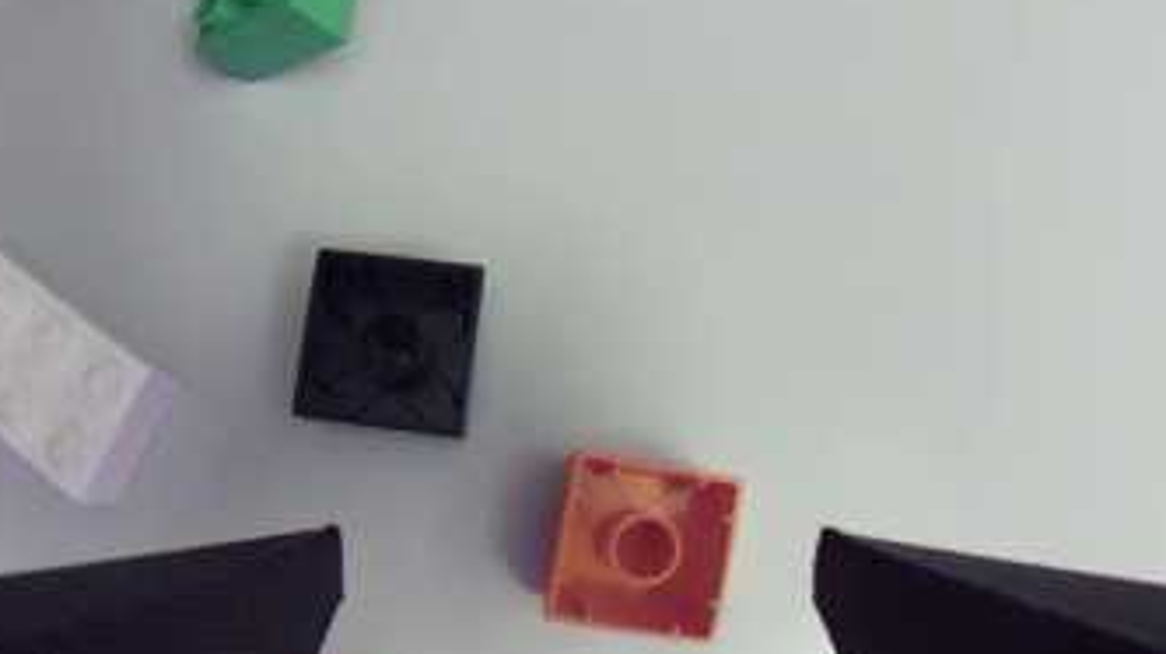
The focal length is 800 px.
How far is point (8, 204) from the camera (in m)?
0.157
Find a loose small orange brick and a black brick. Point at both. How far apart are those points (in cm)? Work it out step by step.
Loose small orange brick: at (649, 543), depth ~ 14.5 cm
Black brick: at (390, 340), depth ~ 14.3 cm
Gap in the image plane ~ 6.1 cm
Depth gap = 14.5 - 14.3 = 0.2 cm
Total distance = sqrt(gap in the image plane**2 + depth gap**2) = sqrt(6.1**2 + 0.2**2) = 6.1 cm
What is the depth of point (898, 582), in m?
0.088
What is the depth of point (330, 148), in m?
0.169
